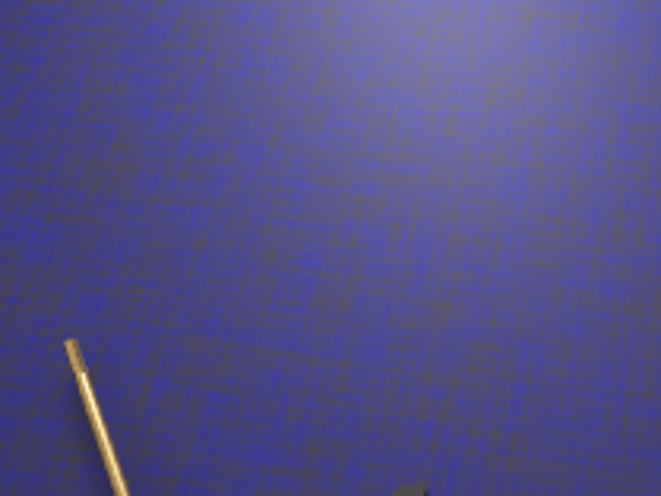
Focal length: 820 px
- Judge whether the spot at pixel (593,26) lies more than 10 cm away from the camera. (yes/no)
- yes
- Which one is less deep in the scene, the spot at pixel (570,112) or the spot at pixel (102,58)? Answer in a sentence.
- Of the spot at pixel (102,58) and the spot at pixel (570,112), the one nearer the lens is the spot at pixel (570,112).
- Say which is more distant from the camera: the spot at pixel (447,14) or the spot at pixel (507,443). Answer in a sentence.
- Comparing how far the spot at pixel (447,14) and the spot at pixel (507,443) are from the camera, the farther is the spot at pixel (447,14).
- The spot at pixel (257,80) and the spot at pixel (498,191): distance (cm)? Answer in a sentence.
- Between the spot at pixel (257,80) and the spot at pixel (498,191), the distance is 8 cm.
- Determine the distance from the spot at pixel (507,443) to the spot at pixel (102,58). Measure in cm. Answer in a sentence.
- Between the spot at pixel (507,443) and the spot at pixel (102,58), the distance is 17 cm.
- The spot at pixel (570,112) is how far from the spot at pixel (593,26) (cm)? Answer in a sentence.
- The spot at pixel (593,26) and the spot at pixel (570,112) sit about 3 cm from each other.
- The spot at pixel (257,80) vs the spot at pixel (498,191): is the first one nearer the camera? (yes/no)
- no
